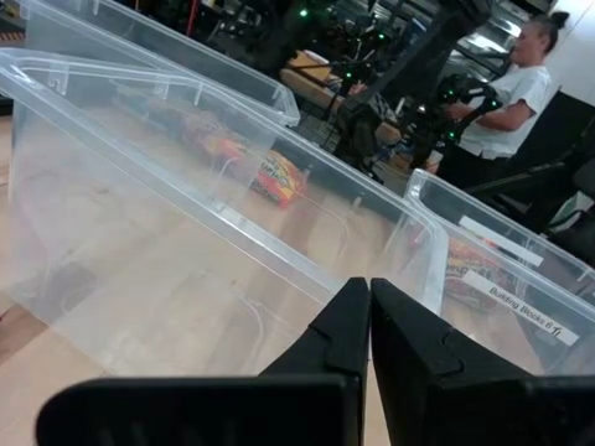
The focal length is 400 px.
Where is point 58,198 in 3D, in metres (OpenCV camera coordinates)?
(-0.133, -0.013, 0.235)

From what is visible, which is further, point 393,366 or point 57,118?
point 57,118

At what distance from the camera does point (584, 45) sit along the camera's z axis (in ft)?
12.80

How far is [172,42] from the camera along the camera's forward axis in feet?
1.69

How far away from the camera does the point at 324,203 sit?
0.36m

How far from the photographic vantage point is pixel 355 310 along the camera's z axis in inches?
3.25

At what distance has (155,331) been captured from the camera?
0.799 feet

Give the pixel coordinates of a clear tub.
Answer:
(217, 236)

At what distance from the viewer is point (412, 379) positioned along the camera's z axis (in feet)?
0.22

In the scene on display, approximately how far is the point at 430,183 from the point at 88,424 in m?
0.50

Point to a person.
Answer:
(526, 87)

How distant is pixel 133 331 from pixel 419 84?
634 mm

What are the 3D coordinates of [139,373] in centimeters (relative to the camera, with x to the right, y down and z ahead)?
(-9.9, 9.6, 26.1)

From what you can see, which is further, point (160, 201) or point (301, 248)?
point (301, 248)

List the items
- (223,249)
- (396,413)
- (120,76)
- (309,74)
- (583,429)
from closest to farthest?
1. (583,429)
2. (396,413)
3. (223,249)
4. (120,76)
5. (309,74)

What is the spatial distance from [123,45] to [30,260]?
0.20m

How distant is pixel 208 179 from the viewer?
414mm

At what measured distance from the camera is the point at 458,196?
0.49 m

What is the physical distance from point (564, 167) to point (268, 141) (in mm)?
606
